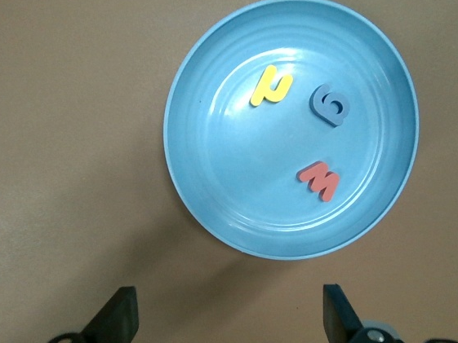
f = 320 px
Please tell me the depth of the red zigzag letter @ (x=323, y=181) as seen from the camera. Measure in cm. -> 26.2
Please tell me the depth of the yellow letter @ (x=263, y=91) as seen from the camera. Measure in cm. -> 24.1
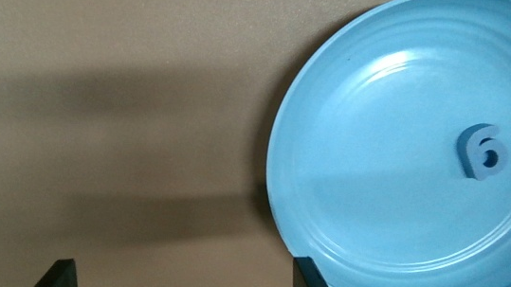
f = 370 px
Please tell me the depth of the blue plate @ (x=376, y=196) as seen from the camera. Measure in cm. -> 23.5
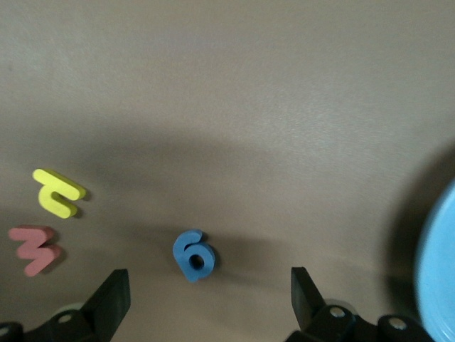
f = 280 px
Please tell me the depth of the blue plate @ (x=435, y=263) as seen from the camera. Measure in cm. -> 18.1
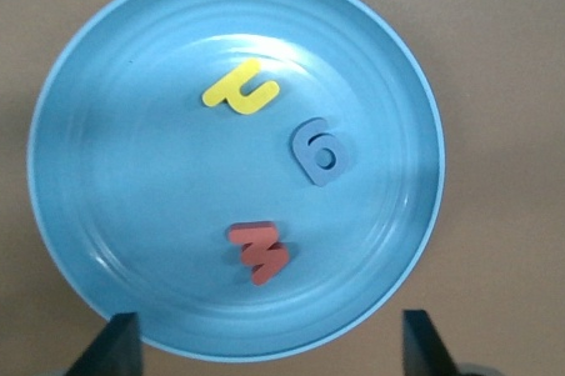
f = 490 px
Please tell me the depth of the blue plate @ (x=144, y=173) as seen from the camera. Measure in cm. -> 24.4
